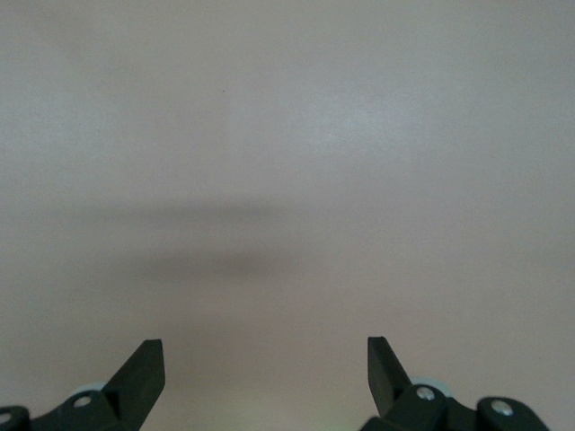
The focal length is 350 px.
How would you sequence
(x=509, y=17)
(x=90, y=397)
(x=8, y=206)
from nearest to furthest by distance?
(x=90, y=397) → (x=509, y=17) → (x=8, y=206)

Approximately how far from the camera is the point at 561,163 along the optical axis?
1.877 feet

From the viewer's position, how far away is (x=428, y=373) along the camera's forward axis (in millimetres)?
636

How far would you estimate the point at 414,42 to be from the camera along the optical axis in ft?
1.802

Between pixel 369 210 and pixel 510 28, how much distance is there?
360mm

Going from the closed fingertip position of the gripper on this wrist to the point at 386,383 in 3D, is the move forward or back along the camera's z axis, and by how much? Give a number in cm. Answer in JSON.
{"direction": "back", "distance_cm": 4.3}

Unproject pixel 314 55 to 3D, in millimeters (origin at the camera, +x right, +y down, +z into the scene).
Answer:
(40, -260, 555)

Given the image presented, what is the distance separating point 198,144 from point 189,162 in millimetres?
35

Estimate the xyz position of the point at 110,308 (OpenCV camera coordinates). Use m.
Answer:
(-0.325, 0.167, 0.628)

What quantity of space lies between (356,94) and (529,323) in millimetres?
508

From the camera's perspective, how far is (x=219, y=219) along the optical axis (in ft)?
1.965

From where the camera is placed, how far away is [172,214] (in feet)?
1.968

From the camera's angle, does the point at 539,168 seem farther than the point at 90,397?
Yes

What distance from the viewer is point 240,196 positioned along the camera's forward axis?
0.592 meters

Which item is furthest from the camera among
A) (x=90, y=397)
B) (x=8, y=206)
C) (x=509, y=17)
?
(x=8, y=206)

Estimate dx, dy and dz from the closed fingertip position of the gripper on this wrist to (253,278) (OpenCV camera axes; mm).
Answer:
(-52, 50, 451)

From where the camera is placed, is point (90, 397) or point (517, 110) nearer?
point (90, 397)

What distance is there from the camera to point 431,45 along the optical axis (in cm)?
54.9

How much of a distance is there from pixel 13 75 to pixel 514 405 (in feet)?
2.486

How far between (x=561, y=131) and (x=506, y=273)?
9.88 inches

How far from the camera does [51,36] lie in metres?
0.560

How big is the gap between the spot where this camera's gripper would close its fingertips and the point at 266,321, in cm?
48.1

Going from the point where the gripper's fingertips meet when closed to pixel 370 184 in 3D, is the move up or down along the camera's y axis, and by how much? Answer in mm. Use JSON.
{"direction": "up", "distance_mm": 114}

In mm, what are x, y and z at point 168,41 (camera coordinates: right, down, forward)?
(-196, -283, 557)

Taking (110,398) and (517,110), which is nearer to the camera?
(110,398)

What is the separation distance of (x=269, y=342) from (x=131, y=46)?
55.7cm

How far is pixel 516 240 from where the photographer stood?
1.948 ft
